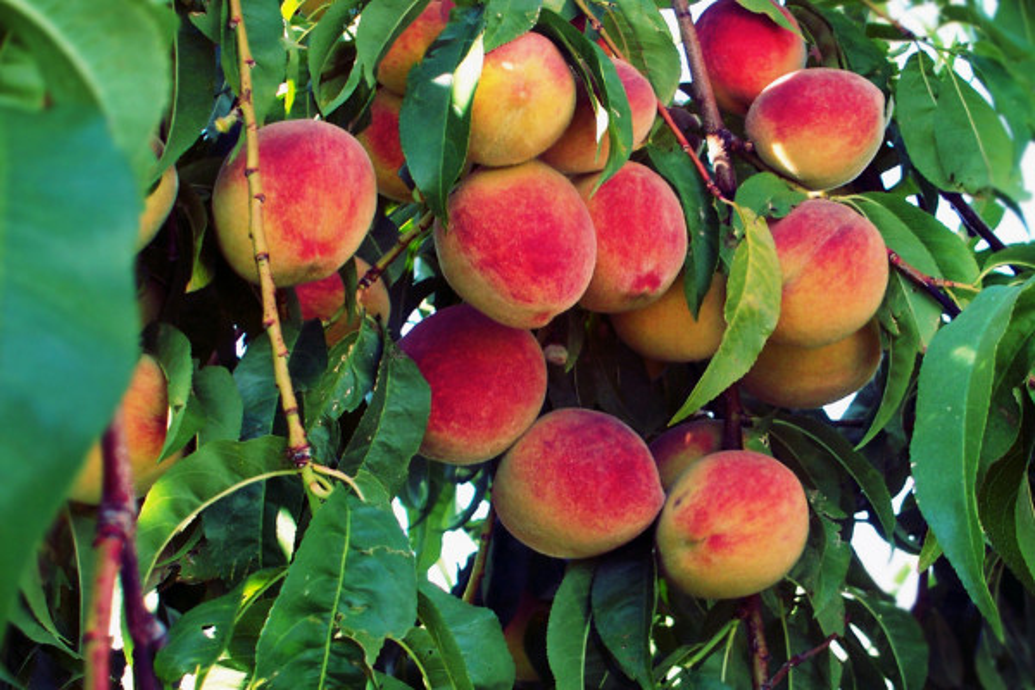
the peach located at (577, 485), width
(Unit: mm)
It's about 68 millimetres across.
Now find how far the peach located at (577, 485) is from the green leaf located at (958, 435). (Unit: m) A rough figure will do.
I get 0.22 metres.
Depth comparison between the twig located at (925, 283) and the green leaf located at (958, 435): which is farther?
The twig is the farther one.
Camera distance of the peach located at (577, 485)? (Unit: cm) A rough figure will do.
Estimated at 87 centimetres.
